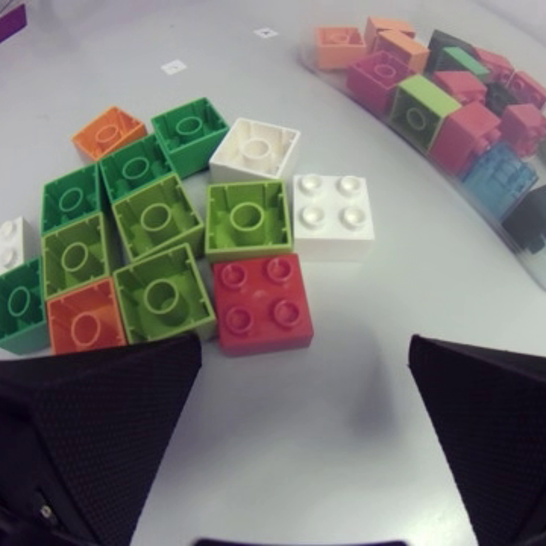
What's the grasp width for the white brick at pixel column 331, row 202 (meters)? Number only.
Answer: 0.030
If I drew a straight line from the lime green brick at pixel column 247, row 210 to the white brick at pixel column 331, row 202, how long would it be (meters)? Number only.
Answer: 0.033
The lime green brick at pixel column 247, row 210 is how far from the camera (meters)? Number only.
Answer: 0.132
